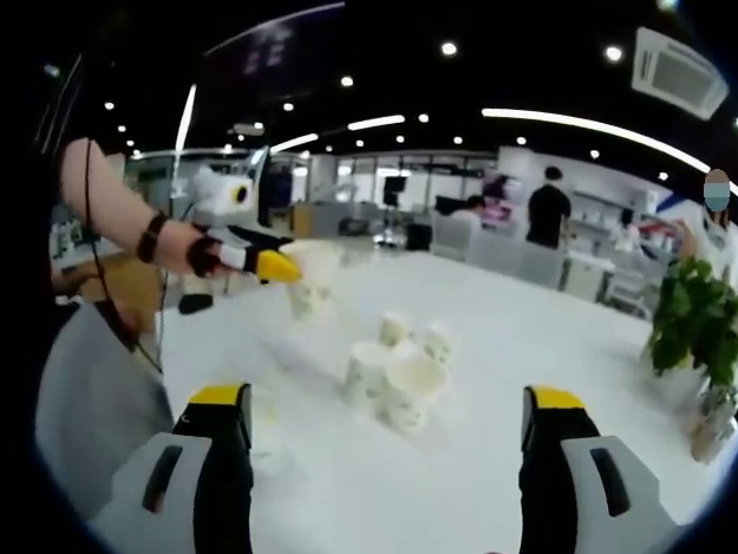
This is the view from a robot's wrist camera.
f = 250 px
1. Is the spot at x=488, y=155 nearer to the camera than the white table at x=348, y=487, or the other way round?
Looks like the white table at x=348, y=487.
2. What's the distance from my viewpoint to the cup at x=308, y=281?
About 26.1 cm.
3. Estimate the distance between the camera and the spot at x=318, y=377.
Depth: 35.8 cm.
4. Order the spot at x=322, y=254 and the spot at x=236, y=422 by distance to the camera: which is closest?
The spot at x=236, y=422 is closer.
5. What's the z-distance of the spot at x=387, y=372 from the camera?
Somewhere near 26.5 cm.
6. Taking 50 cm as the threshold, is the spot at x=451, y=269 beyond it from the camera? True or false?
True
7. So how far away from us is the spot at x=530, y=442 in this picture?
I'd say 6.1 cm.
